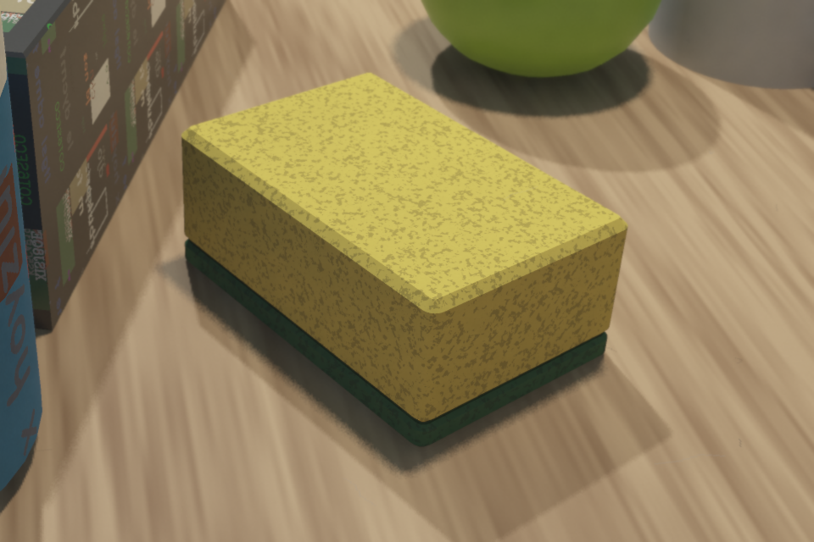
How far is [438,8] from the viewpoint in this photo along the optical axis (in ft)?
1.368

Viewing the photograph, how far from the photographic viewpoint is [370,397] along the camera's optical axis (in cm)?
29.1

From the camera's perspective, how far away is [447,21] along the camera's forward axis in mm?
416

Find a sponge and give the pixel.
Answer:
(400, 251)

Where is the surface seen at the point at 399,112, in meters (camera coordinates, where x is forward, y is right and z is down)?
(0.332, -0.002, -0.039)

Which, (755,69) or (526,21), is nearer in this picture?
(526,21)

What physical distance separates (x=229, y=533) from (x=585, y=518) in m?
0.070

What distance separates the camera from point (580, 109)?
0.423 metres

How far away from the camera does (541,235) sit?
28.8 cm

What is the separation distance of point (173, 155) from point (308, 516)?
149 millimetres

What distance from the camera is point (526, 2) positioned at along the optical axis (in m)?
0.397

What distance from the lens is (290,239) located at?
29.5cm

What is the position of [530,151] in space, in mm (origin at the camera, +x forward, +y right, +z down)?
(398, 36, -35)

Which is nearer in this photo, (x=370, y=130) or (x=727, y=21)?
(x=370, y=130)

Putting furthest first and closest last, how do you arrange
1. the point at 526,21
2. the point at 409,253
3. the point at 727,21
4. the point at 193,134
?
the point at 727,21 → the point at 526,21 → the point at 193,134 → the point at 409,253

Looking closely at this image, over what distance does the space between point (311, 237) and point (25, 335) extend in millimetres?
64

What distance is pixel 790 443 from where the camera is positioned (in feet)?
0.965
